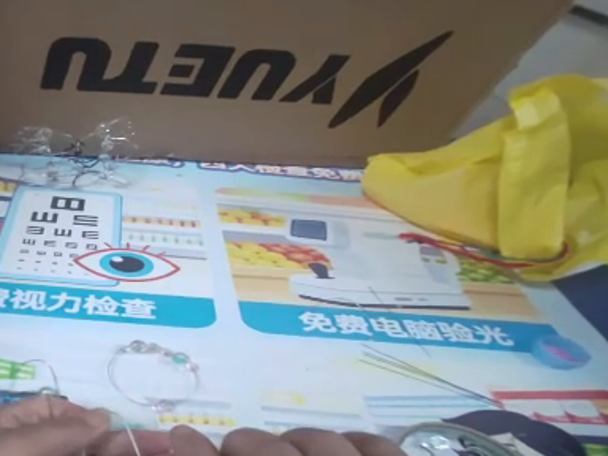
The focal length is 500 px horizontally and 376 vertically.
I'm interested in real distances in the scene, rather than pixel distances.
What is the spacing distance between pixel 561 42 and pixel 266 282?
1.527 ft

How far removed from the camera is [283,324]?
0.387 metres

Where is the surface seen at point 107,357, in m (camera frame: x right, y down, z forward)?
(-0.115, 0.106, 0.293)

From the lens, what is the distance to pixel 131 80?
1.595ft

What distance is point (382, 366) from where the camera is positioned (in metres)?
0.382

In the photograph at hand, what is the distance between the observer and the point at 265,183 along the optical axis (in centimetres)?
58.0

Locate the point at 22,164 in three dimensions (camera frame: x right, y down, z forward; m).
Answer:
(-0.256, -0.091, 0.449)

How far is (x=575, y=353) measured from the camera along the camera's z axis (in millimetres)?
465

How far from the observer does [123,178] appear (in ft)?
1.660

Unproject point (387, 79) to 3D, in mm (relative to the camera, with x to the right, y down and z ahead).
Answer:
(64, -176, 582)

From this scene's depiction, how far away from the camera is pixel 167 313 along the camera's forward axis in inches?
13.95

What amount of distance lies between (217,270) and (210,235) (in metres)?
0.058

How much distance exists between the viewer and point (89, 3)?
1.450 ft

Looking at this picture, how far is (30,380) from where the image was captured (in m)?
0.257
